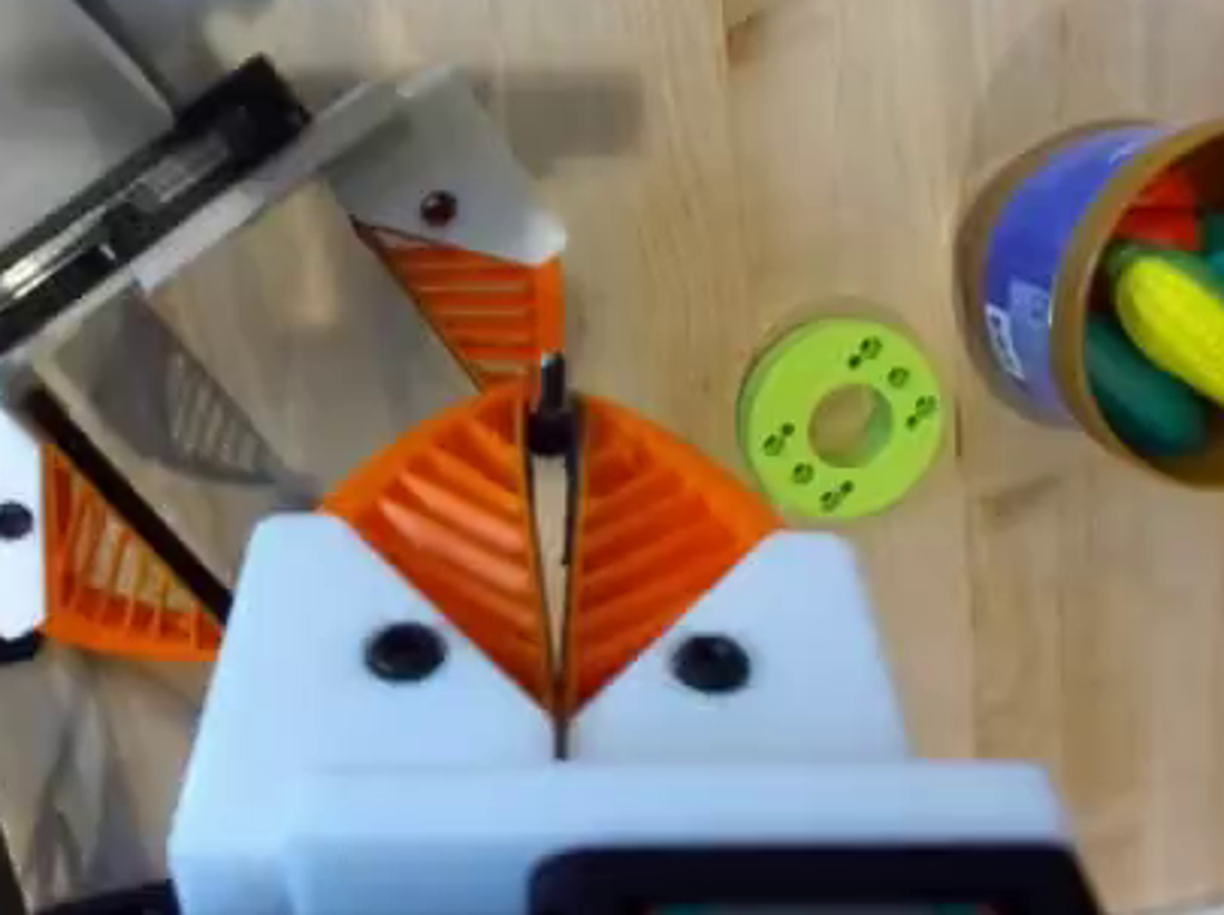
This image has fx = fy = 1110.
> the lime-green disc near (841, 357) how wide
8.7cm
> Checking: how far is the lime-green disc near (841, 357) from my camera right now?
46.2cm
